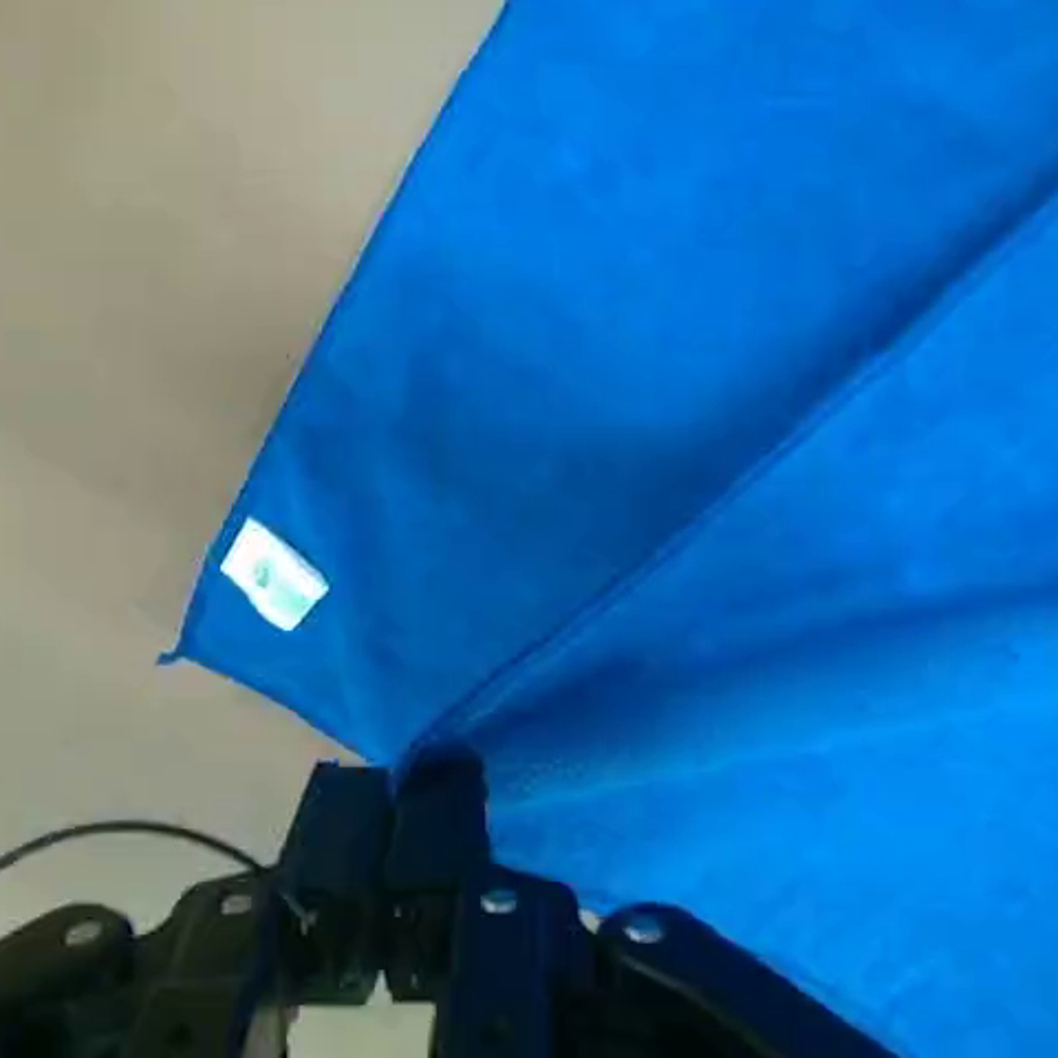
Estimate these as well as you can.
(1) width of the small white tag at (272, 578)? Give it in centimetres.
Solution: 3.3
